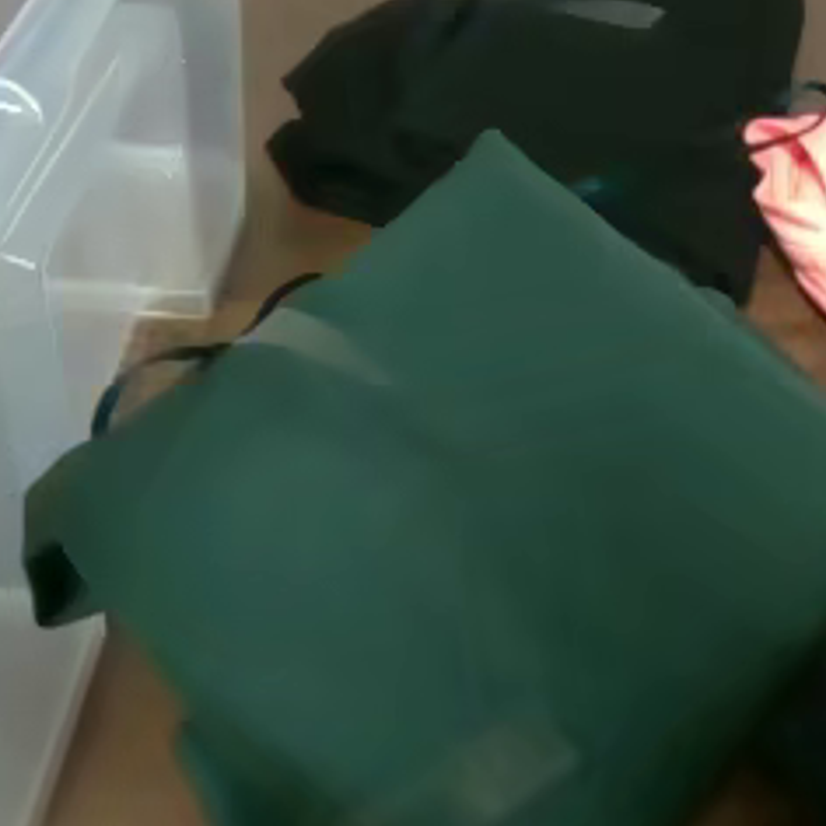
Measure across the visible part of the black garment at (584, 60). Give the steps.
Physical span ≈ 13.6 cm
Endpoints: (362, 14), (783, 102)
Span in pixels = sqrt((783 - 362)^2 + (102 - 14)^2) = 430 px
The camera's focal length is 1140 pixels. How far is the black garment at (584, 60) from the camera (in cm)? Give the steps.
Depth = focal length * physical span / span in pixels = 1140 * 13.6 / 430 = 36.1 cm
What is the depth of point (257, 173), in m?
0.37
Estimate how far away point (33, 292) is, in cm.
19.0
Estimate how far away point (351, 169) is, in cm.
33.8
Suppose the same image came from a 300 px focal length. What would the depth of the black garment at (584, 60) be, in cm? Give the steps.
Depth = focal length * physical span / span in pixels = 300 * 13.6 / 430 = 9.5 cm
